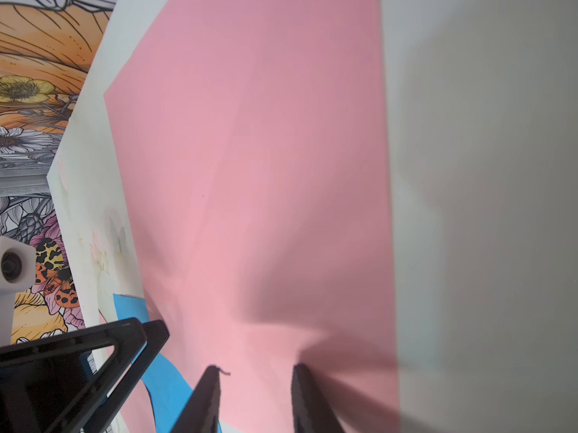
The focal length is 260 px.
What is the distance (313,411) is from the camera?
2.72 inches

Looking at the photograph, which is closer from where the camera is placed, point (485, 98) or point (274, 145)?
point (485, 98)

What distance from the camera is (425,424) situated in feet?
0.248

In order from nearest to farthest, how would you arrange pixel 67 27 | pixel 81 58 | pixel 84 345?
pixel 84 345 → pixel 67 27 → pixel 81 58

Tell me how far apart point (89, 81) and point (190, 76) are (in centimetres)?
16.4

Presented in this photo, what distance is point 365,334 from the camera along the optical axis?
81mm

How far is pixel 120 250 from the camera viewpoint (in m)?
0.223

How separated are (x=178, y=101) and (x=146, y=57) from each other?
0.037m

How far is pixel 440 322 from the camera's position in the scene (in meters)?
0.067

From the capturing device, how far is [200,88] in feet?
0.325

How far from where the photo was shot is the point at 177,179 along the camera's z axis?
12.3 centimetres

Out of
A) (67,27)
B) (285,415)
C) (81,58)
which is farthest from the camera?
(81,58)

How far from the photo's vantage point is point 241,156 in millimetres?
92

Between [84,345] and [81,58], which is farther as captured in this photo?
[81,58]

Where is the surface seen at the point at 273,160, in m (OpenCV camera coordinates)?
(-0.006, -0.016, 0.083)

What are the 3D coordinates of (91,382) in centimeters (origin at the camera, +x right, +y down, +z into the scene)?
(-11.2, 8.8, 12.8)

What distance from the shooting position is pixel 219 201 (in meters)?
0.105

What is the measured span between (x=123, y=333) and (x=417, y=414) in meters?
0.154

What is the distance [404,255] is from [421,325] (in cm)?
1.9

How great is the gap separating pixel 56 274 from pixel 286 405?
642 mm

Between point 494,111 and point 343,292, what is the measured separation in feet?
0.177

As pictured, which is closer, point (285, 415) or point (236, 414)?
point (285, 415)

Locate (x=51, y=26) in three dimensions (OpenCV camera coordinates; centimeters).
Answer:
(-16.3, -12.2, 16.0)
